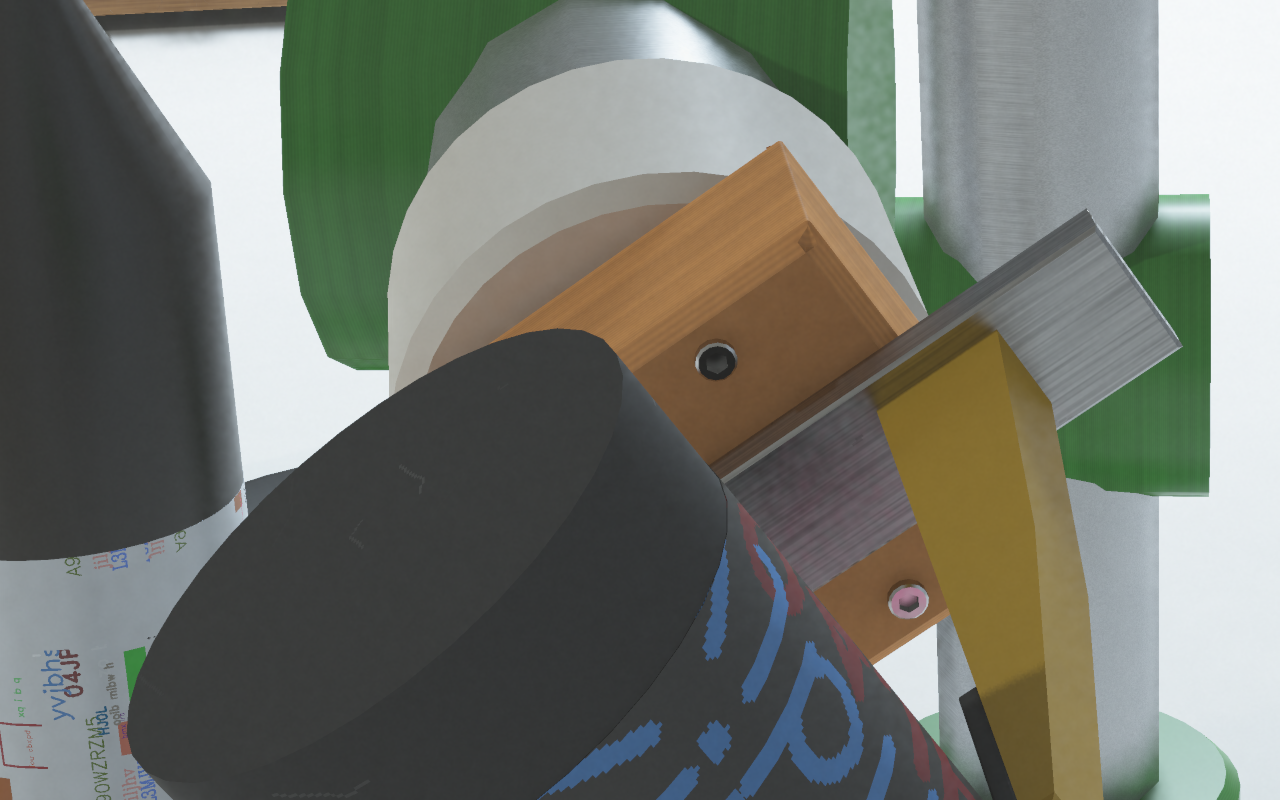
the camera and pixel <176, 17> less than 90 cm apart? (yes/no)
No.
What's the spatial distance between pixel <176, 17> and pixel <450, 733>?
About 188.1 cm.
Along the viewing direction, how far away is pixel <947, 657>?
About 83.5 cm.
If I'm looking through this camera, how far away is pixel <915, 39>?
About 187.6 cm.
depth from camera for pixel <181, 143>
About 74.6 cm.
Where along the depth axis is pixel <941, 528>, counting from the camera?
About 32.0 cm.
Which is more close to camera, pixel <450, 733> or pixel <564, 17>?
Pixel <450, 733>.
